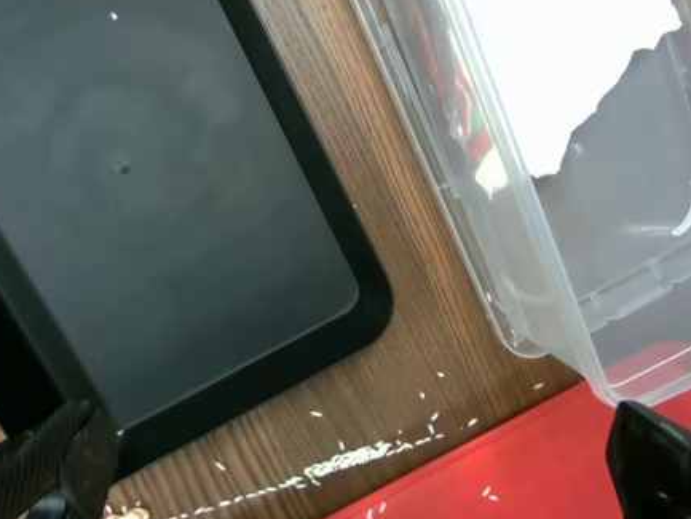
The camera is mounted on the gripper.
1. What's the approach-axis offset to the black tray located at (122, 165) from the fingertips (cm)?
18.8 cm
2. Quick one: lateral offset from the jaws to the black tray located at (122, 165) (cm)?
12.4 cm to the left
